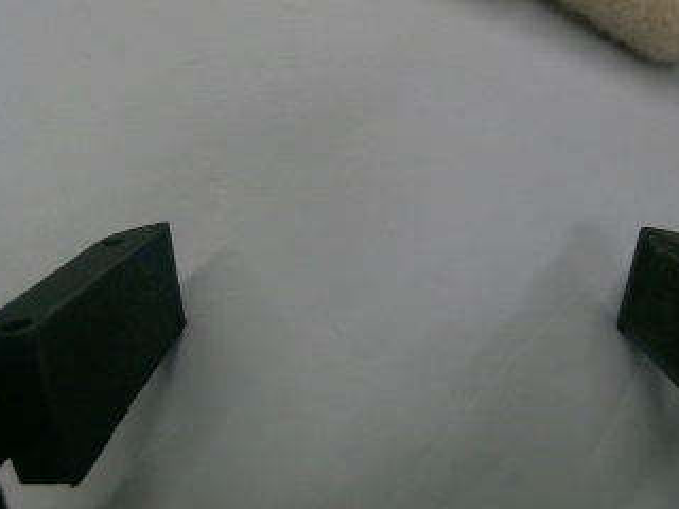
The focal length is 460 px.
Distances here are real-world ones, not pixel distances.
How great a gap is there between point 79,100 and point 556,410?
13.9 cm

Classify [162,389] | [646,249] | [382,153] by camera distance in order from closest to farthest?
[646,249] < [162,389] < [382,153]

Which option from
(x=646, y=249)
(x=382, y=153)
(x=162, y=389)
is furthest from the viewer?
(x=382, y=153)

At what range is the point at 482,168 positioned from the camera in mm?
113

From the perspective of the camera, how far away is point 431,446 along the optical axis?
0.088 meters

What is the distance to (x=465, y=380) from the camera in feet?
0.305

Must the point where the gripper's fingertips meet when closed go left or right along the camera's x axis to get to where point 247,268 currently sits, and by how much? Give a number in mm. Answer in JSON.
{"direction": "left", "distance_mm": 38}

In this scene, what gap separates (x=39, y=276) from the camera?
106 mm

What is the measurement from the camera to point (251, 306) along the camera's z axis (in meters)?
0.101

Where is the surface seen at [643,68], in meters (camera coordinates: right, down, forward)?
(0.088, -0.054, 0.126)

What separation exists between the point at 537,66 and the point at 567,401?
0.299 feet

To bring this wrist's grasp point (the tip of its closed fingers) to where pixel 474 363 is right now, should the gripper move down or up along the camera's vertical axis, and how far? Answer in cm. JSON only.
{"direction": "down", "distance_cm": 2.1}

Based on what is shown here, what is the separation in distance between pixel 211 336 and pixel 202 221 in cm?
2.8

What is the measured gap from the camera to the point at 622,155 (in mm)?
114

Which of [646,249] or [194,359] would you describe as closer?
[646,249]

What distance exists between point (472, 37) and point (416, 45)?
16 mm

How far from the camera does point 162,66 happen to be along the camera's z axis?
0.130m

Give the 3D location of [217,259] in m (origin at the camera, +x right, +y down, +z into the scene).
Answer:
(-0.027, 0.001, 0.106)

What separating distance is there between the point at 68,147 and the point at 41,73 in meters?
0.028

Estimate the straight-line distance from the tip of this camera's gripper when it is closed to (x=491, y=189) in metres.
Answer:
0.027

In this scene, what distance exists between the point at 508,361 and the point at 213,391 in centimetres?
6.1

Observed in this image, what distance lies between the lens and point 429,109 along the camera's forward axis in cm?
12.1

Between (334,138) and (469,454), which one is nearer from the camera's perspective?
(469,454)

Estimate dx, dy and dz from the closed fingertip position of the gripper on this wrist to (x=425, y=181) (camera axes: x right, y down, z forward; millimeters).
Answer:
(4, -20, 2)

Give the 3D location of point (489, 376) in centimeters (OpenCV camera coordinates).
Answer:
(3.1, 2.5, 9.3)

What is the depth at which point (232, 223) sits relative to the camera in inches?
4.32
